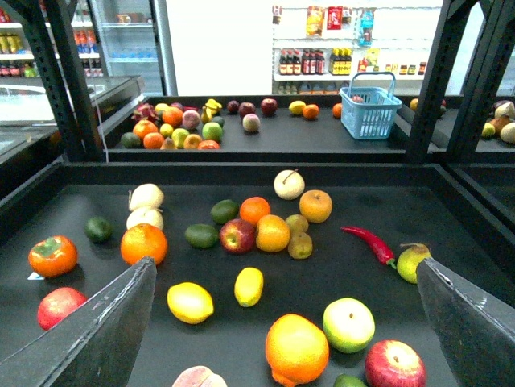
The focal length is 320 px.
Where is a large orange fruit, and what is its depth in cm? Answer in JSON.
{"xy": [295, 346], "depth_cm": 45.8}
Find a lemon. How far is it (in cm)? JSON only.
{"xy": [190, 302], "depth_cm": 55.7}
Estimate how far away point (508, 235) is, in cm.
69.4
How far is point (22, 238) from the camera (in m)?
0.786
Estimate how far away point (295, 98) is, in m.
1.750
